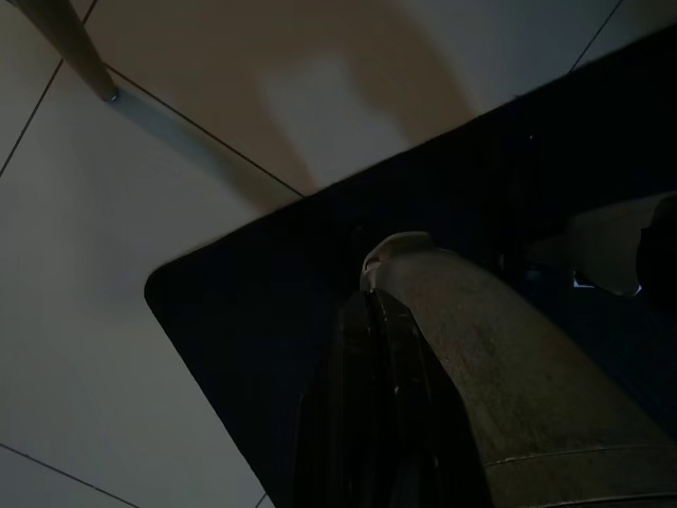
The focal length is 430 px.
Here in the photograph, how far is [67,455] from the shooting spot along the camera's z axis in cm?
65.1

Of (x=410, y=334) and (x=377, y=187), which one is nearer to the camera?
(x=410, y=334)

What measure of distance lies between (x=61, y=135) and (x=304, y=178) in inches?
13.13

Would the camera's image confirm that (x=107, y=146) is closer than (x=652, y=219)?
No

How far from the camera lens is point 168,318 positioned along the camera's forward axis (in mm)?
633

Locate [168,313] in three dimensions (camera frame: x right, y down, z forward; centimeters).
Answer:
(-25.5, 8.9, 63.2)

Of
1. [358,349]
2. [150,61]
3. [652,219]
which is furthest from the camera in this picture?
[150,61]

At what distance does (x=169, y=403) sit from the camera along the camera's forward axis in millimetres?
652

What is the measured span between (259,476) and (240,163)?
488 millimetres

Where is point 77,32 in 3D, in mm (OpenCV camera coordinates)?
(-229, -191, 372)

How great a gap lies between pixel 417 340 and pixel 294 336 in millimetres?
587

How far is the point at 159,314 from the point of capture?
0.631 m

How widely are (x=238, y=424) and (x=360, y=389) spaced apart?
66.0 cm

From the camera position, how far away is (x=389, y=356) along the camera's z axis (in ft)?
0.257

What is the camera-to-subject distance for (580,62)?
0.639 m

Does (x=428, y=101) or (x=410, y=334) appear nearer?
(x=410, y=334)

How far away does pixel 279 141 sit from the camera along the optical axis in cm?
61.2

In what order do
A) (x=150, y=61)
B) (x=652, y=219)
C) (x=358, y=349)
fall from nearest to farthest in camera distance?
(x=358, y=349) < (x=652, y=219) < (x=150, y=61)

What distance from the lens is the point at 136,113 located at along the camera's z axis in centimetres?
58.5

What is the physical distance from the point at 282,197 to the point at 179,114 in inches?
7.11

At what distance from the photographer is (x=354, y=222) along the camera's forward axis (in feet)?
2.099

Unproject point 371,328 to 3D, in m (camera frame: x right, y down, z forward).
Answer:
(0.006, 0.015, 0.087)

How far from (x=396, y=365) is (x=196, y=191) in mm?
590
